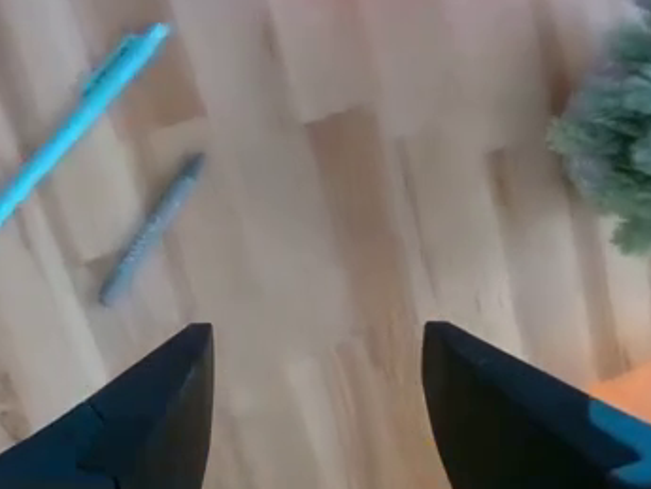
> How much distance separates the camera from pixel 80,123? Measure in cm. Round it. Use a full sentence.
Relative to the camera, pixel 80,123 sits at a depth of 27 cm.
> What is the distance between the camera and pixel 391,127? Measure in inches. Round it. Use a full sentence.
The camera is separated from pixel 391,127 by 13 in.
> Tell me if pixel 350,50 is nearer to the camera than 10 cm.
no
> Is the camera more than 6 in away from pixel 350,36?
yes
